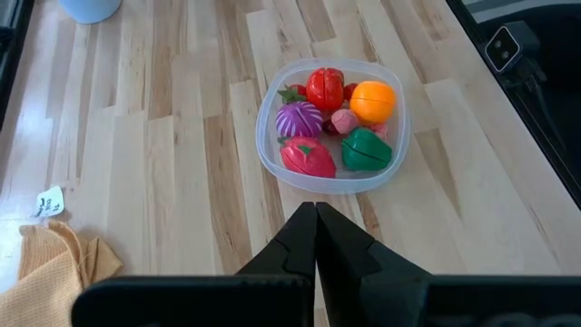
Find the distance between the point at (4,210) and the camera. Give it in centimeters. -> 39.0
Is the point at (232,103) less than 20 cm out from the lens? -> No.
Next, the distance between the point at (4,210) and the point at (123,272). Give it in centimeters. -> 20.4
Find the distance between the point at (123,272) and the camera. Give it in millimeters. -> 340
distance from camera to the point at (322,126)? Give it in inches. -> 14.8
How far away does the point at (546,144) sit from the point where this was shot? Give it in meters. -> 0.344
